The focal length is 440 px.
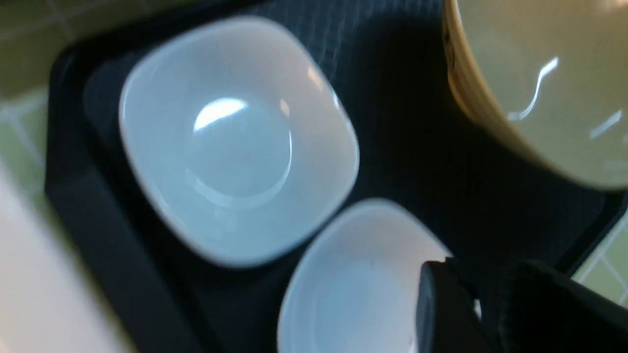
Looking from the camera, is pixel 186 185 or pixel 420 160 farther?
pixel 420 160

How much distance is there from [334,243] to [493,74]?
0.226 metres

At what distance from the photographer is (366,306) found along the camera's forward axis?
0.281 metres

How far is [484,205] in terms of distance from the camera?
34.8 centimetres

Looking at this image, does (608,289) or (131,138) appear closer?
(131,138)

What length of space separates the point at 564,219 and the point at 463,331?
0.347 m

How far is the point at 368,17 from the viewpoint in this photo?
34.5cm

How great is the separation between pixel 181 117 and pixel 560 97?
0.313m

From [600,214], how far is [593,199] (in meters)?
0.015

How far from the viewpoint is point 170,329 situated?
218mm

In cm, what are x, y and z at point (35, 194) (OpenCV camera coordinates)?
(-14.1, 0.6, 22.4)

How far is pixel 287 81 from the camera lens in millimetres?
286

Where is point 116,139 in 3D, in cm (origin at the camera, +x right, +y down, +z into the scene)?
(-11.2, -2.4, 24.9)

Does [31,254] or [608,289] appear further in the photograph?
[608,289]

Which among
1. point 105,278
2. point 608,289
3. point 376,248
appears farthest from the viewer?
point 608,289

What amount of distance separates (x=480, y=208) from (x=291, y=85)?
176mm

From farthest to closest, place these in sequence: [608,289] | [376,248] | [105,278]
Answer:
1. [608,289]
2. [376,248]
3. [105,278]

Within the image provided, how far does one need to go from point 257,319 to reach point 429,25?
271mm

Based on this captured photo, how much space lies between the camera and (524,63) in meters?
0.396

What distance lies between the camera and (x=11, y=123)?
0.746ft

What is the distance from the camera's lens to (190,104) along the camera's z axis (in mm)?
259

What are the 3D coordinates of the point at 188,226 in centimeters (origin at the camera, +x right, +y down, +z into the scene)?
(-6.9, 2.4, 24.0)

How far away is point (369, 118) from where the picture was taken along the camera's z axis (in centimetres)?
32.3
